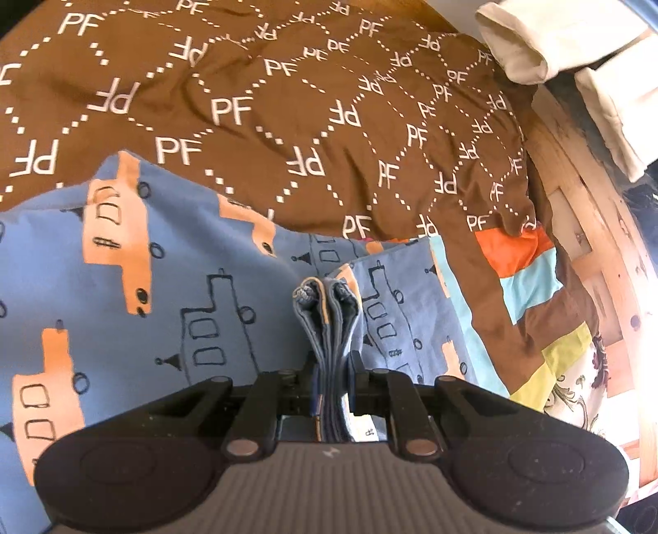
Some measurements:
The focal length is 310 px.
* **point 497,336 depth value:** 305 millimeters
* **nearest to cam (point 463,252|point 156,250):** point 156,250
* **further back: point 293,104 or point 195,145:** point 293,104
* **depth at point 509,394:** 275 millimeters
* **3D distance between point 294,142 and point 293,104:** 38 millimeters
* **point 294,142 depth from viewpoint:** 219 millimeters
